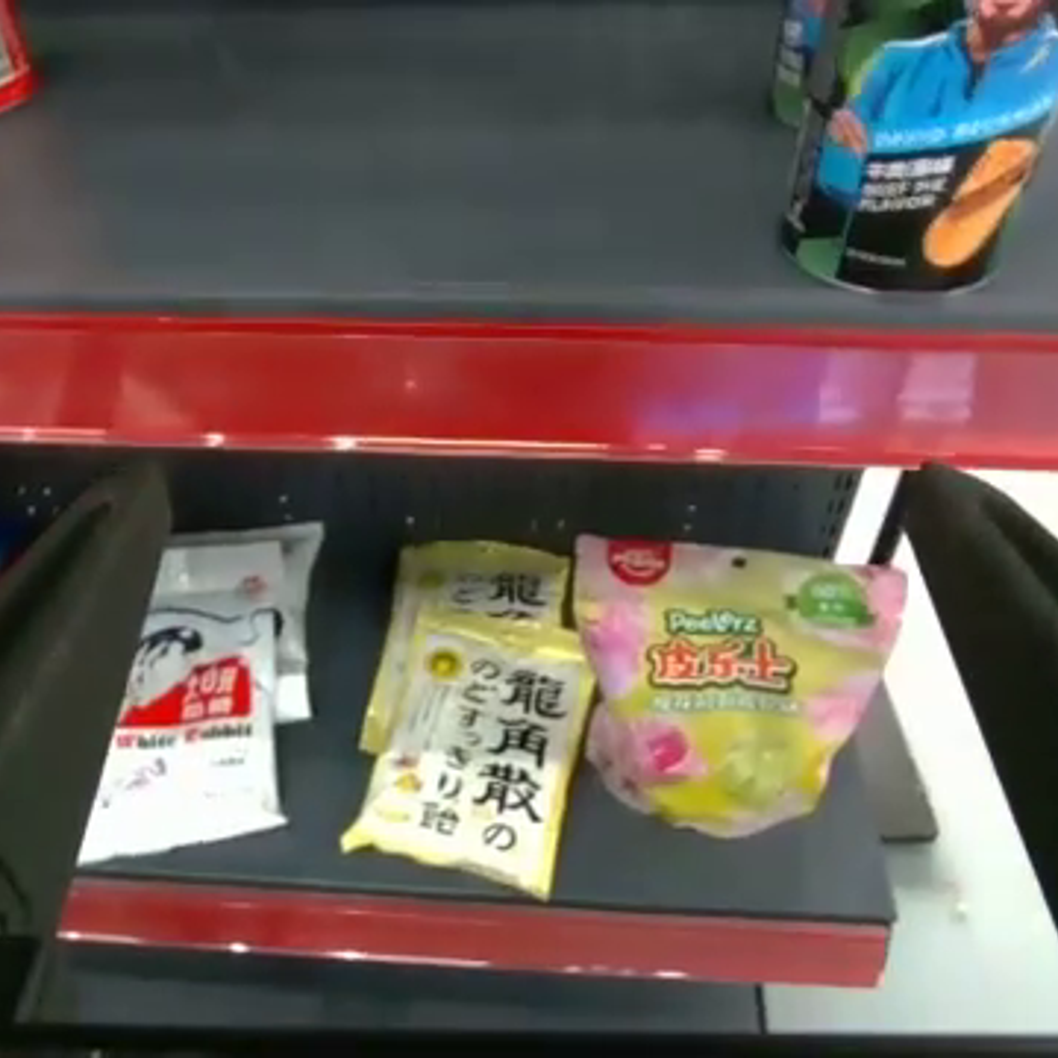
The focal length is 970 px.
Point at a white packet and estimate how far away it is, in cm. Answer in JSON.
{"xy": [195, 721], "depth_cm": 64.8}
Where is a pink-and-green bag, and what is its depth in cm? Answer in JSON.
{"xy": [733, 692], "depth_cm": 55.9}
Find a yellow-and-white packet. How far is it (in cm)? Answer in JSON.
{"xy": [486, 747], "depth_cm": 64.5}
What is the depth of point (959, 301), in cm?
27.6
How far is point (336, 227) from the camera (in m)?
0.324
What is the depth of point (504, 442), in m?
0.290
